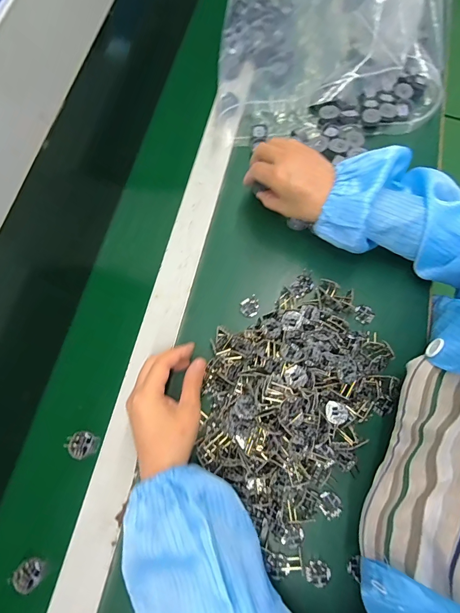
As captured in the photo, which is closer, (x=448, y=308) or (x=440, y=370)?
(x=440, y=370)

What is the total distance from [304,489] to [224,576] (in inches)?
5.07

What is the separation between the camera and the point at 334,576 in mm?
347

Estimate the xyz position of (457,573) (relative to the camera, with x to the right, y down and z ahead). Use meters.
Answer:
(0.141, 0.166, 0.219)

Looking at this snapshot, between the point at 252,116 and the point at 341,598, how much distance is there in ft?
1.965

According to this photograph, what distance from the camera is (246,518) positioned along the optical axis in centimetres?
33.0

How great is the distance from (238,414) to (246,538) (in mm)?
109

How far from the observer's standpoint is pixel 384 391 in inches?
15.64

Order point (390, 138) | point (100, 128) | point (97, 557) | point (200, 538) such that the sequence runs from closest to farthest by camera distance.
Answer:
1. point (200, 538)
2. point (97, 557)
3. point (390, 138)
4. point (100, 128)

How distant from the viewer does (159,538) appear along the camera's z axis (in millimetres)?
290

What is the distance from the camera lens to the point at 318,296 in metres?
0.434

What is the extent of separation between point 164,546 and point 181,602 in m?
0.048

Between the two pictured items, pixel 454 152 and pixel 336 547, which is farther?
pixel 454 152

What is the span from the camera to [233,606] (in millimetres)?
269

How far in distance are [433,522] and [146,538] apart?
0.222 m

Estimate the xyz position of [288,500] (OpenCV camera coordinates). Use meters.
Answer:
(0.061, 0.202, 0.368)

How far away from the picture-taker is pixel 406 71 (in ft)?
1.799

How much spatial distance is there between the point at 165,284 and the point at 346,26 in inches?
21.43

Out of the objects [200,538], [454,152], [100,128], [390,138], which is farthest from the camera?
[454,152]

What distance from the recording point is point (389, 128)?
0.516 meters

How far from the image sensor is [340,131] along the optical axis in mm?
512

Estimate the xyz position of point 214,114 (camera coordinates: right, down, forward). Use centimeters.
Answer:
(-2.4, -28.6, 52.5)

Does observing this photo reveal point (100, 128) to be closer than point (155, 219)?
No
